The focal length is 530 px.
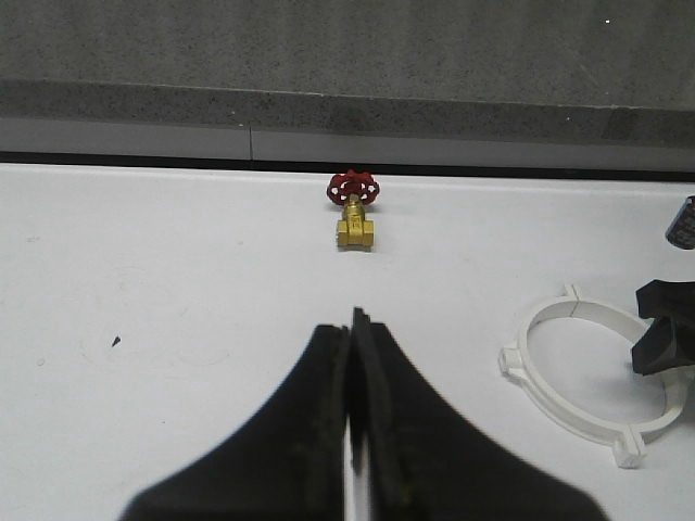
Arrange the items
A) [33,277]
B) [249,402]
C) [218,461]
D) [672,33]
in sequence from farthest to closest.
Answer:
[672,33]
[33,277]
[249,402]
[218,461]

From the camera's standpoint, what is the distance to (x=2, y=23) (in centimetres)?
59.9

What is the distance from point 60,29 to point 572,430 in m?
0.637

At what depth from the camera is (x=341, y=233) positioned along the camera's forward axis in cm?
49.1

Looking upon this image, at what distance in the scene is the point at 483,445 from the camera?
7.2 cm

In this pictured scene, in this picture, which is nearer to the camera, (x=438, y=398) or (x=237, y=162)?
(x=438, y=398)

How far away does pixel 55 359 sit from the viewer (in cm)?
39.4

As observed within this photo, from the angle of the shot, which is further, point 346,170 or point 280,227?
point 346,170

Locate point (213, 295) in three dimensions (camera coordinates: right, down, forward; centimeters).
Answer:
(-11.4, 5.0, 44.9)

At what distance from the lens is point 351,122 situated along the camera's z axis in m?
0.546

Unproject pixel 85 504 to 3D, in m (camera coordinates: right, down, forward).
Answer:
(-0.158, 0.160, 0.321)

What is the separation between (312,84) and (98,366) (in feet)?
1.058

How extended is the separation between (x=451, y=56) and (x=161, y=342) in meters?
0.431

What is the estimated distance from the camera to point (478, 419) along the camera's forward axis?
37.8 cm

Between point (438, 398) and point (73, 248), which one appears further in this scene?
point (73, 248)

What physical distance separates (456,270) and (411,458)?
431 millimetres

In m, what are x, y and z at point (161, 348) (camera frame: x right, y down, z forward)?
(-0.142, 0.086, 0.407)

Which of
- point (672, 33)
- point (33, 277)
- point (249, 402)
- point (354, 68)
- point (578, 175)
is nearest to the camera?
point (249, 402)

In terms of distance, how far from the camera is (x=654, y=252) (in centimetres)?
52.1

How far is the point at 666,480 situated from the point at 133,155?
55.5 centimetres

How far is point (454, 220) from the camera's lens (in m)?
0.541

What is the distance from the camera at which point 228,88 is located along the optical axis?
0.519 metres

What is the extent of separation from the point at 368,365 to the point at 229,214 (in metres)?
0.450
